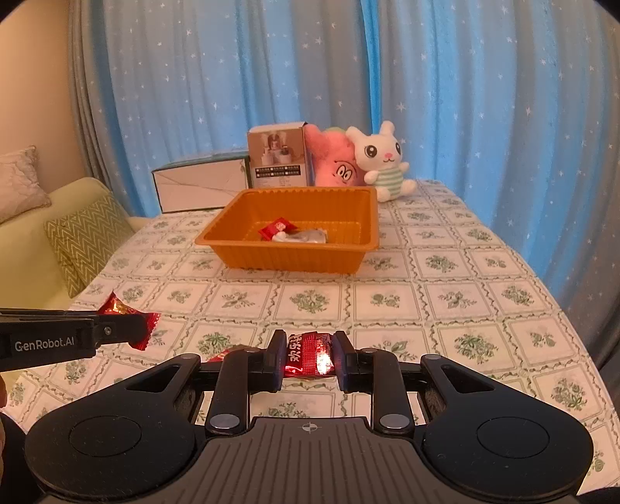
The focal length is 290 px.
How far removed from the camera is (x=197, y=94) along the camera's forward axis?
35.11 inches

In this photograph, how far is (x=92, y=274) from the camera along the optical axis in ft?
3.33

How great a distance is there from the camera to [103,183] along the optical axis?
1285 millimetres

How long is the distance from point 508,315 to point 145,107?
4.838ft

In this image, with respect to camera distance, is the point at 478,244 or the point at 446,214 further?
the point at 446,214

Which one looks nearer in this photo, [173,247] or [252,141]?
[173,247]

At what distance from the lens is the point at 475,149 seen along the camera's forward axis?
735 millimetres

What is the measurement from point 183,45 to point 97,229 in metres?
0.87

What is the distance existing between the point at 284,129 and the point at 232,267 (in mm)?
354

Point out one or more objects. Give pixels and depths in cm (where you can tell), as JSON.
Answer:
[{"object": "zigzag cushion", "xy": [87, 236], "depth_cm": 101.1}, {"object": "pale green sofa", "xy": [26, 258]}, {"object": "shiny red candy", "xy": [308, 353]}]

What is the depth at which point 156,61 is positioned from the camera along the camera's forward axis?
866mm

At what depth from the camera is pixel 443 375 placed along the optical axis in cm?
7.4

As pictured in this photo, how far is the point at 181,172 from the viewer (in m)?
0.66

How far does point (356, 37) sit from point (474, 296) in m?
0.73

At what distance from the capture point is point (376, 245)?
0.37m

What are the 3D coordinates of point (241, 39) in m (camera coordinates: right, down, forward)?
(-0.238, -0.804, 0.765)

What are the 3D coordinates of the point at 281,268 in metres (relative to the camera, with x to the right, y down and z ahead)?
(-0.043, 0.001, 0.446)

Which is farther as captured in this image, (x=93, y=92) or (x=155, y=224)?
(x=93, y=92)
